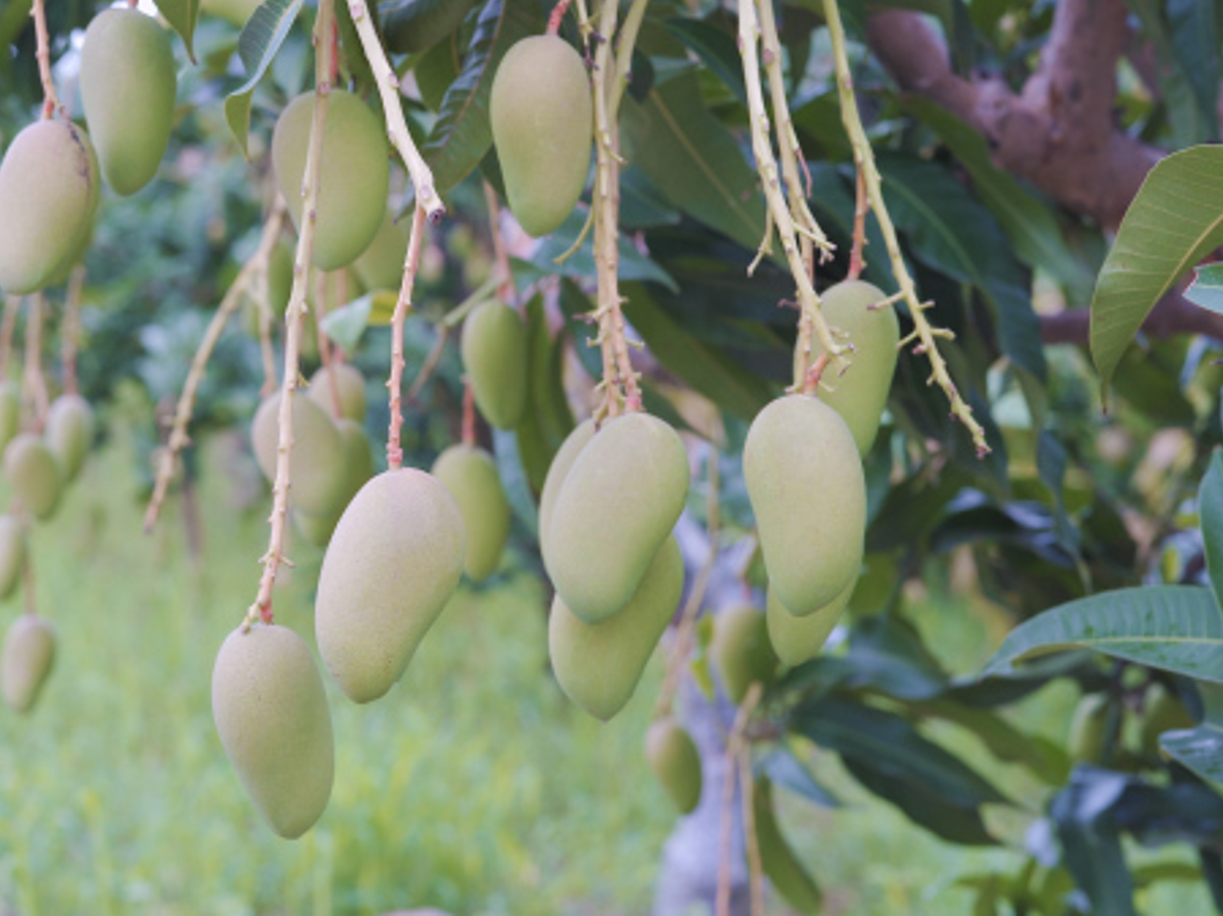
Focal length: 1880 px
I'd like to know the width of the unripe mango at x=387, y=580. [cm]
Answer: 5.8 cm.
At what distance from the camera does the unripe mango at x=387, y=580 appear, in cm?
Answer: 82.9 cm.
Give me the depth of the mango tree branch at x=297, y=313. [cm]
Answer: 78.2 cm.
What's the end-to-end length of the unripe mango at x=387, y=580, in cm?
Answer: 10.4 cm.
